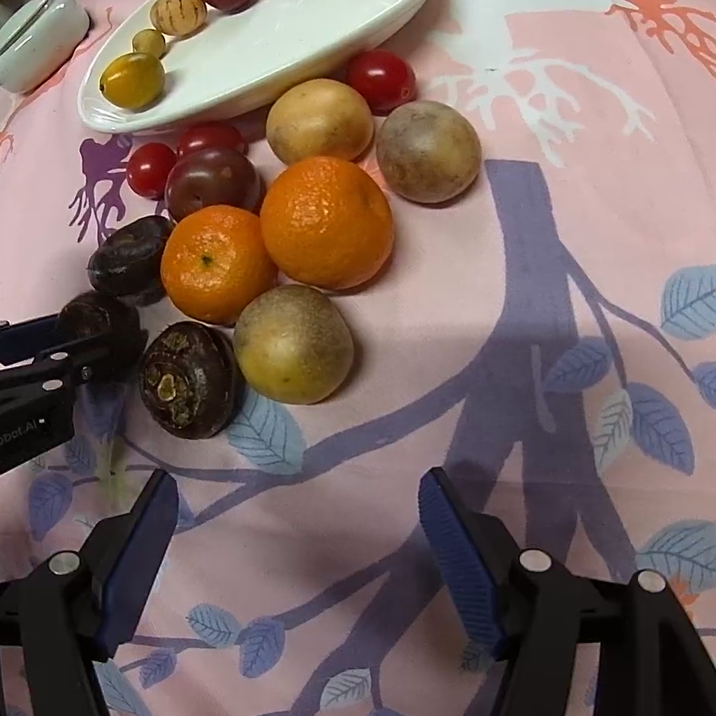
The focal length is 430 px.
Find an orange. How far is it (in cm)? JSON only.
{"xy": [324, 216], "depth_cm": 12.9}
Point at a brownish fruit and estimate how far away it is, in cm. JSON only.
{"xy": [429, 152], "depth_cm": 13.1}
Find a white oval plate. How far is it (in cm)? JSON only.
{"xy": [300, 28], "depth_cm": 20.3}
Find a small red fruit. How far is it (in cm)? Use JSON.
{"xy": [148, 168], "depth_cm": 19.3}
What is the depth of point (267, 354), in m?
0.136
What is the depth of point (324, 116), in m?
0.152
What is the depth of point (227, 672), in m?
0.140
